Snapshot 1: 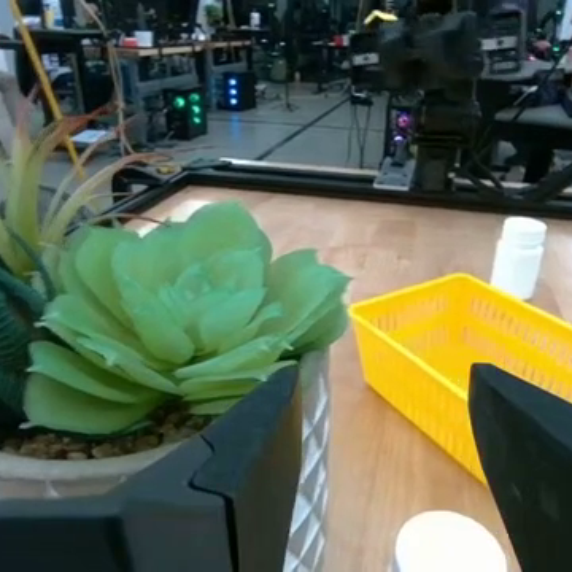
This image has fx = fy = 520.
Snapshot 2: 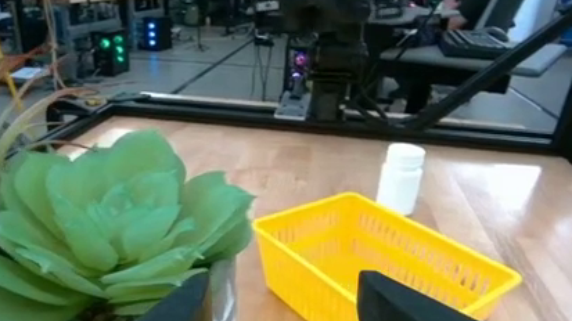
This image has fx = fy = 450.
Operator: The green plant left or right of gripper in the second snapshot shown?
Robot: left
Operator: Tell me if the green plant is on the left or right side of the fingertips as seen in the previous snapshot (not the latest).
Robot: left
